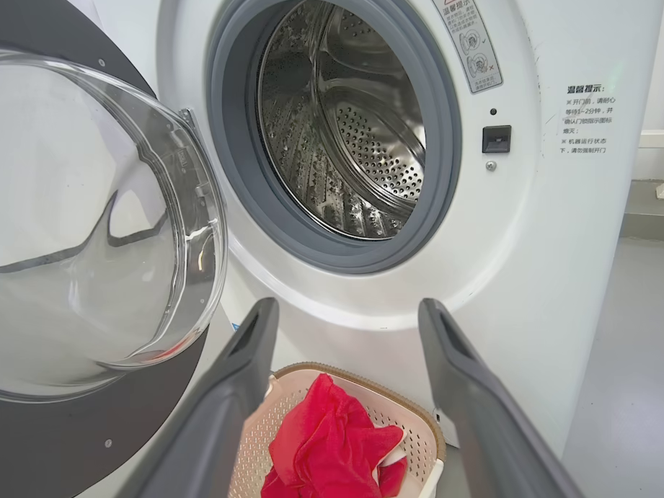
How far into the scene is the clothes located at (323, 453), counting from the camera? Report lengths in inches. ~16.1 in
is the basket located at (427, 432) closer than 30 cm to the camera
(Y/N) N
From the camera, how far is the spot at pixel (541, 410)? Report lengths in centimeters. ~37.9 cm
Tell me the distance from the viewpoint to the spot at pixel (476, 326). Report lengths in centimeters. ~36.9 cm
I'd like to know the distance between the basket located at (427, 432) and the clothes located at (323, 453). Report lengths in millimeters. ~129 mm
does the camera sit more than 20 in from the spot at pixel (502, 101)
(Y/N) N
